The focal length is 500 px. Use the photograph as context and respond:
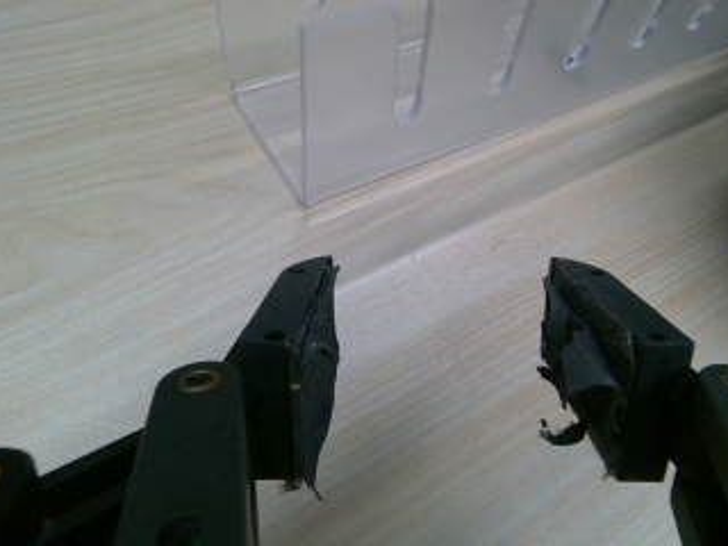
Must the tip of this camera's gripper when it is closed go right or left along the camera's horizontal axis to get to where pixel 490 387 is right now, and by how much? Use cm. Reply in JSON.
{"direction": "right", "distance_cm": 2.1}

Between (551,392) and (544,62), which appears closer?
(551,392)

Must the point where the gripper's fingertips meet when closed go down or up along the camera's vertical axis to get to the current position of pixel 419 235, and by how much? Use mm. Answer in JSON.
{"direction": "up", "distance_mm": 21}

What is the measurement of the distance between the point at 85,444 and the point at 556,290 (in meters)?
0.124

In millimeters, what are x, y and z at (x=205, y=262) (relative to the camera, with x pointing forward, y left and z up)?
(164, 51, 3)

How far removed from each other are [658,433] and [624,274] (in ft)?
0.389

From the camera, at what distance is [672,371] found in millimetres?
70

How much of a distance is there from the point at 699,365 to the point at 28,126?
9.92 inches

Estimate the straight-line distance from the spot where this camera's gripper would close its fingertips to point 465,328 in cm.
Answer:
5.0

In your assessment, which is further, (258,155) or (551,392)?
(258,155)

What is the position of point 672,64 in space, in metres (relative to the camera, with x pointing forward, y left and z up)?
(0.229, -0.150, 0.102)

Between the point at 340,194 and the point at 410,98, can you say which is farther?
the point at 340,194

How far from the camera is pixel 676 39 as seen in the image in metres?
0.210

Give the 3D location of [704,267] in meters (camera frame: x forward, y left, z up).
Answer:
(0.181, -0.132, 0.002)

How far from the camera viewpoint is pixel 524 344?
0.157m

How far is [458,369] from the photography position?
151 mm

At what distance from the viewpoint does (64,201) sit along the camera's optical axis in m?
0.172

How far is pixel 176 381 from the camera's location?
7.2cm

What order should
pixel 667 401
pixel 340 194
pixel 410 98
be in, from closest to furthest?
1. pixel 667 401
2. pixel 410 98
3. pixel 340 194

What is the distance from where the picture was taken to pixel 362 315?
15.9cm

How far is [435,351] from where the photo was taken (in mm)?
154

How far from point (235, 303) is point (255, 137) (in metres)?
0.073

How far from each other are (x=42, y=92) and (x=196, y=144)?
0.064 meters

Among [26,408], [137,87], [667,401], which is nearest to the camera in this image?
[667,401]

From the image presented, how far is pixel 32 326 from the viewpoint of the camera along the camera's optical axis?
0.148m

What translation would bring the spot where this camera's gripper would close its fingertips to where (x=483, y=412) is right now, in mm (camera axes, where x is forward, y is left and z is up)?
(32, -18, -34)

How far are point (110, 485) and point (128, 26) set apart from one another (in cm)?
21.9
